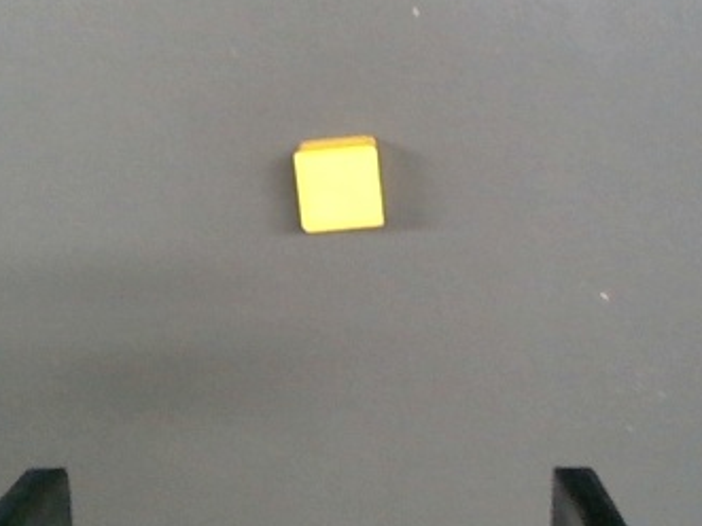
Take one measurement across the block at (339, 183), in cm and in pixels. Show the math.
Real span ≈ 5.2 cm
Endpoints: (297, 188), (381, 180)
Apparent span = √((381 - 297)² + (188 - 180)²) = 84 px
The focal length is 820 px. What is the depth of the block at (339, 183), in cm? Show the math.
Depth = focal length × real span / apparent span = 820 × 5.2 / 84 = 50.8 cm
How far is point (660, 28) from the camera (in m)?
0.535
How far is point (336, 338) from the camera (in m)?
0.582
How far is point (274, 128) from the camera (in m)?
0.553
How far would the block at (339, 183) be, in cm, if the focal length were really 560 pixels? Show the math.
Depth = focal length × real span / apparent span = 560 × 5.2 / 84 = 34.7 cm
